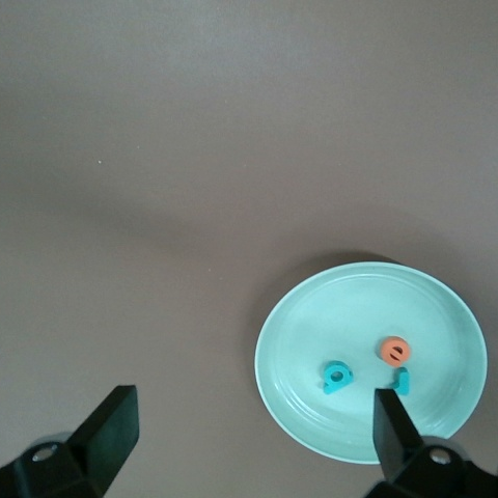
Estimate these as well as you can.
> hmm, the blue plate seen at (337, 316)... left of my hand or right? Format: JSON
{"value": "right"}
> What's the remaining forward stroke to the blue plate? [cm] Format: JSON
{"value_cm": 19.2}
